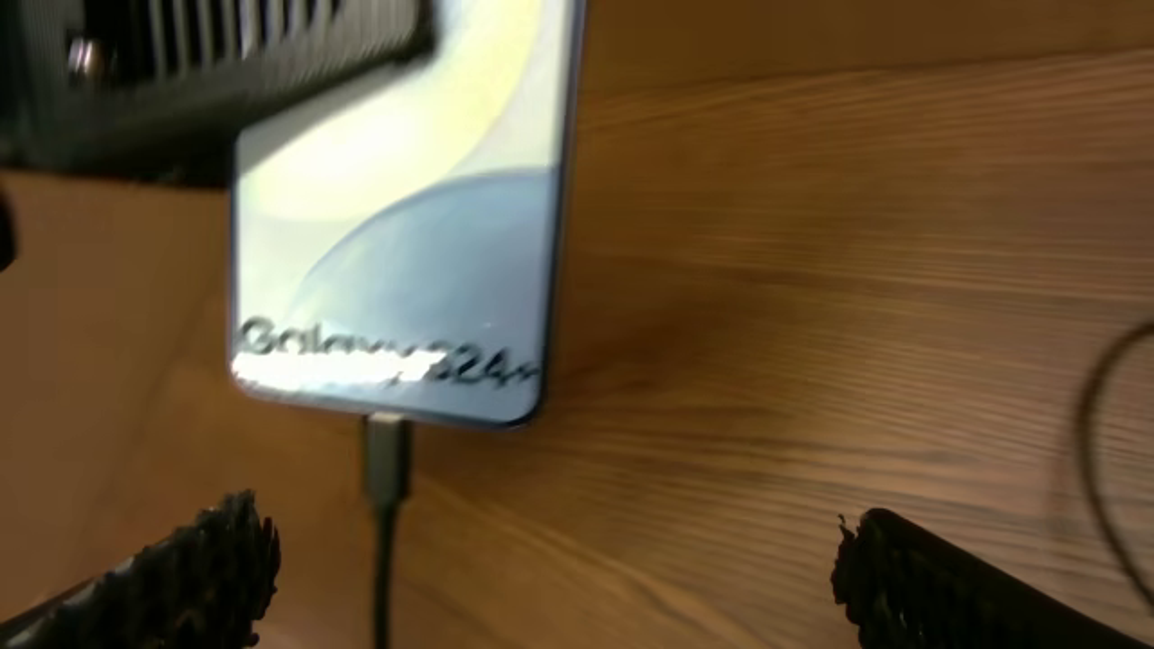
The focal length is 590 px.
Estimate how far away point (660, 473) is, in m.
0.379
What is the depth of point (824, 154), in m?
0.408
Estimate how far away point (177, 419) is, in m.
0.689
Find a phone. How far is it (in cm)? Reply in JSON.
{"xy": [399, 188], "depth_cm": 12.0}
